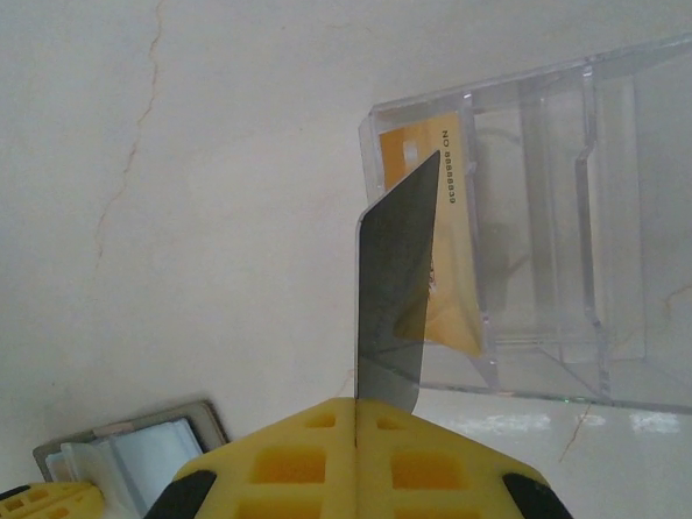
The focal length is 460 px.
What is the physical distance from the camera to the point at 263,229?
23.0 cm

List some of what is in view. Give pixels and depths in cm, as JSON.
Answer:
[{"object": "stand", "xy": [564, 211], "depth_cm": 18.2}, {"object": "dark card", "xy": [395, 293], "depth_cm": 11.7}]

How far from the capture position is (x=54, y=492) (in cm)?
28.4

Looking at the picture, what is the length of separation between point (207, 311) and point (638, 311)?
0.676ft

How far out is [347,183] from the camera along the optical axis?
0.211 meters

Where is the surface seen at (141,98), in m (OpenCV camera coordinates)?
(-0.107, -0.085, 0.240)

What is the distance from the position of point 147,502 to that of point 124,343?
10.4 centimetres

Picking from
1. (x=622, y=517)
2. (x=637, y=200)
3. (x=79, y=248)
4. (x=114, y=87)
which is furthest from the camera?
(x=79, y=248)

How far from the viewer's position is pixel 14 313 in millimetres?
306

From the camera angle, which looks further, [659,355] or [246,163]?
[246,163]

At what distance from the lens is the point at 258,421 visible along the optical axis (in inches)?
10.06

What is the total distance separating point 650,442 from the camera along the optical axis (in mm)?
189

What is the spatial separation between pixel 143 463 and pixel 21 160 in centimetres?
20.1

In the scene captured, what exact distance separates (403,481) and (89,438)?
30.7 centimetres

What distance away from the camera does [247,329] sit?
0.246m

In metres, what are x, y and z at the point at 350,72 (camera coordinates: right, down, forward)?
(0.002, -0.082, 0.201)

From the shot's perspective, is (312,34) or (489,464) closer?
(489,464)

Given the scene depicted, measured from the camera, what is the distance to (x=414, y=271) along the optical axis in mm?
129
